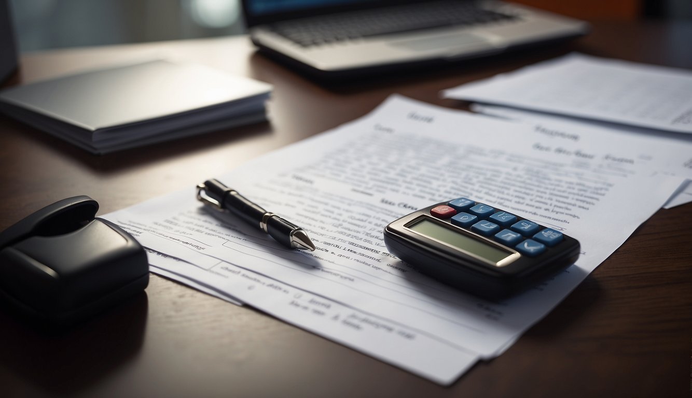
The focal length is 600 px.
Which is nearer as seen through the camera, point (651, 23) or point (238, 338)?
point (238, 338)

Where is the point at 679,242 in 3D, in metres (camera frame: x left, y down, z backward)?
(-0.26, 0.03, -0.48)

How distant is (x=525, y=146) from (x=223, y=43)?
70 cm

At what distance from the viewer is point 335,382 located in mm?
338

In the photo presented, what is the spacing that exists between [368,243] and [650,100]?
1.76ft

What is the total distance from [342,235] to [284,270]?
0.23 ft

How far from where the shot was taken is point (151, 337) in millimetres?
375

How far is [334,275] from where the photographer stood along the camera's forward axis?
1.41 feet

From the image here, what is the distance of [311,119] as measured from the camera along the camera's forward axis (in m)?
0.79

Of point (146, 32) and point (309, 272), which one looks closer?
point (309, 272)

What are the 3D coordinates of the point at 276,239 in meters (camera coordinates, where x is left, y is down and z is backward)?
(0.05, 0.03, -0.47)

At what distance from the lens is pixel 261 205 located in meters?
0.55

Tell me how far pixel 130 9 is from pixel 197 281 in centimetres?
213

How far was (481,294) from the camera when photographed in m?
0.40

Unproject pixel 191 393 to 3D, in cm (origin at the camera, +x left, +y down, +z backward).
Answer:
(8, 11, -33)

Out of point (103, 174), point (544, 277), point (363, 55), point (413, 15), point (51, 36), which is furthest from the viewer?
point (51, 36)

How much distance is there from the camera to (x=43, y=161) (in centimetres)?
65

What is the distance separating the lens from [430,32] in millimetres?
1054

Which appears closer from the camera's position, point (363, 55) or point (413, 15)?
point (363, 55)

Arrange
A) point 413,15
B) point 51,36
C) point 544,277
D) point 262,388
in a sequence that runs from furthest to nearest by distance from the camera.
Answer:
point 51,36, point 413,15, point 544,277, point 262,388

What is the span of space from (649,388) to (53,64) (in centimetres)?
102

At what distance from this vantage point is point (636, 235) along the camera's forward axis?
1.60 feet

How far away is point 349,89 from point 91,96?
35cm
